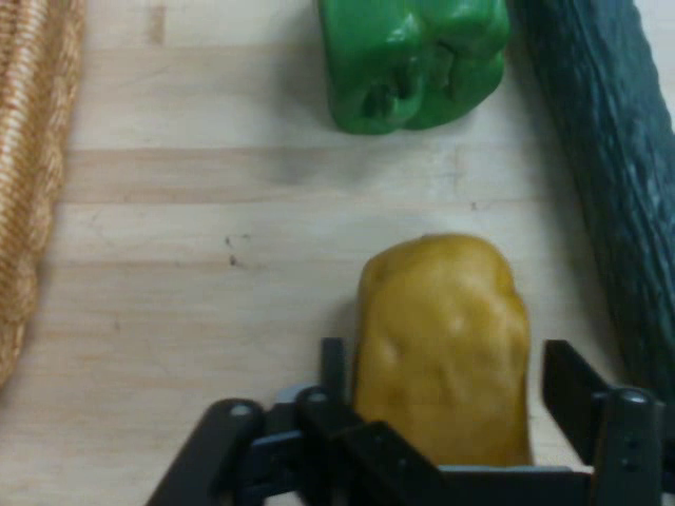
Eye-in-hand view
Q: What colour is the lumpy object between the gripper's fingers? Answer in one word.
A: Yellow
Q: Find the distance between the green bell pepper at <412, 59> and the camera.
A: 19.7 cm
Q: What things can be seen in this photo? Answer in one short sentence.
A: There is a green bell pepper, a lumpy yellow object, a long dark cucumber, the edge of a woven basket and a black gripper on a wooden surface.
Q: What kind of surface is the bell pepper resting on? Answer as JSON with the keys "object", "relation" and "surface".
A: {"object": "bell pepper", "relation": "on", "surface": "wooden table"}
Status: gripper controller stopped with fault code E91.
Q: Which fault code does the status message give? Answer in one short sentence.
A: The fault code is E91.
